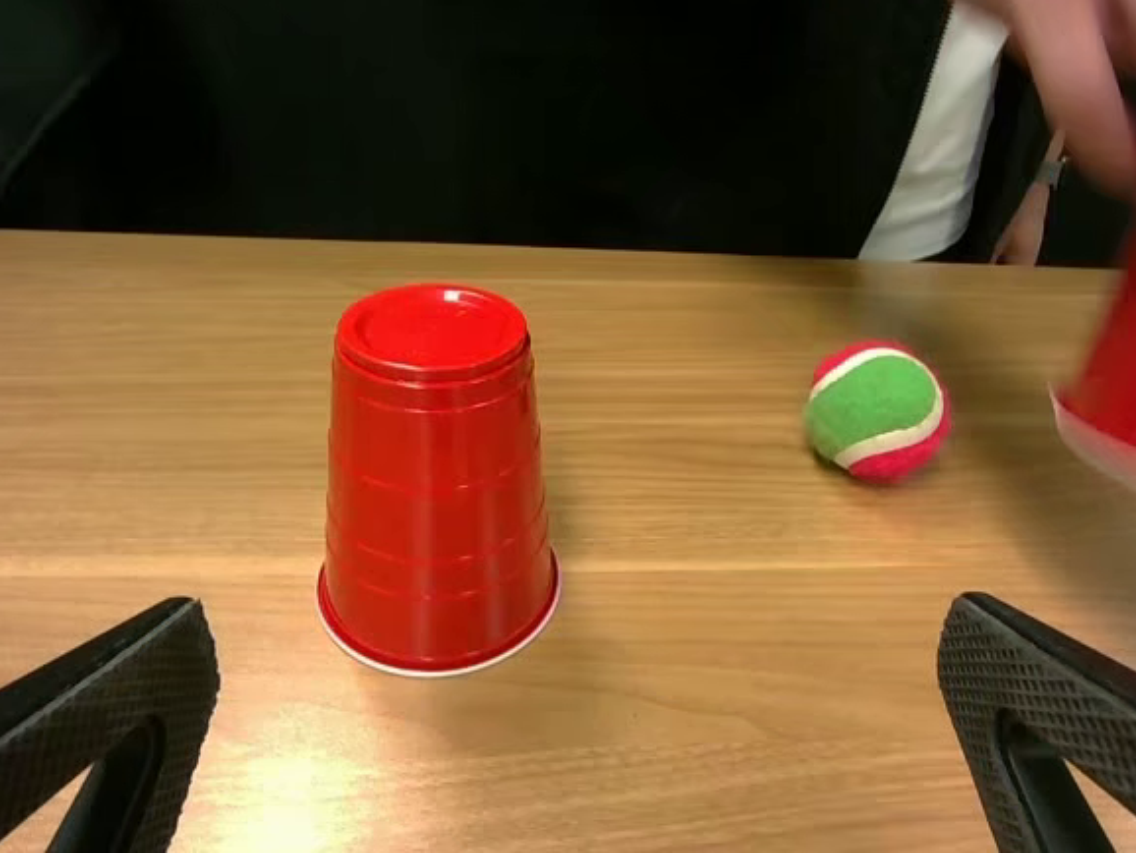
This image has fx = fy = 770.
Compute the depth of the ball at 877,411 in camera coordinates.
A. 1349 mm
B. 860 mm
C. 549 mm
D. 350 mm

D. 350 mm

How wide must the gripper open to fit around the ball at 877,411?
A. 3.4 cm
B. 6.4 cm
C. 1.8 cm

B. 6.4 cm

